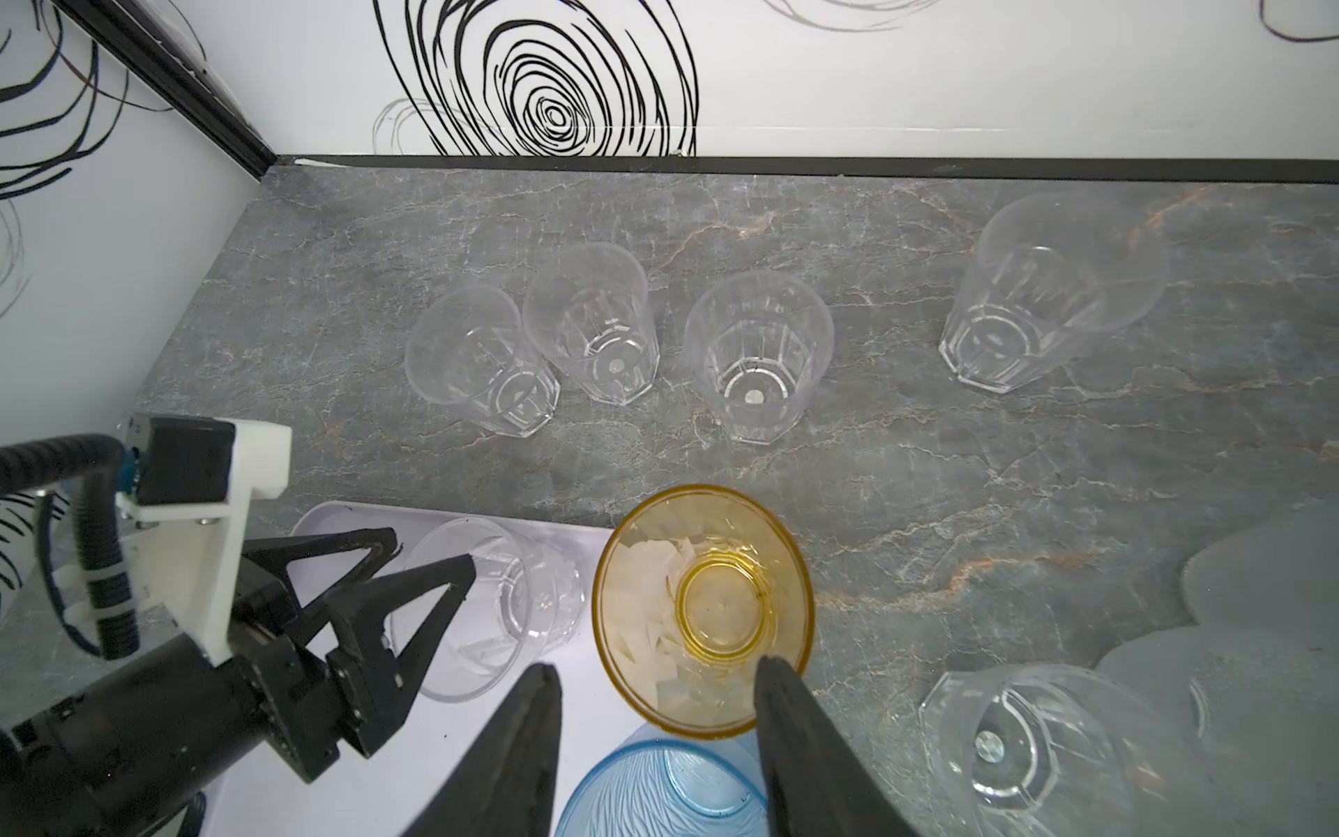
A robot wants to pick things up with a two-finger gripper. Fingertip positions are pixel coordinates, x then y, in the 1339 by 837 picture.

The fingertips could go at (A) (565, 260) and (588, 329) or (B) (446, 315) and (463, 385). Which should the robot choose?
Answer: A

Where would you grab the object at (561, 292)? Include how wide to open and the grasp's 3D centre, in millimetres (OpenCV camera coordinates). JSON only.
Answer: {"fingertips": [[520, 287], [547, 386]], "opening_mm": 85, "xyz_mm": [-87, -54, 336]}

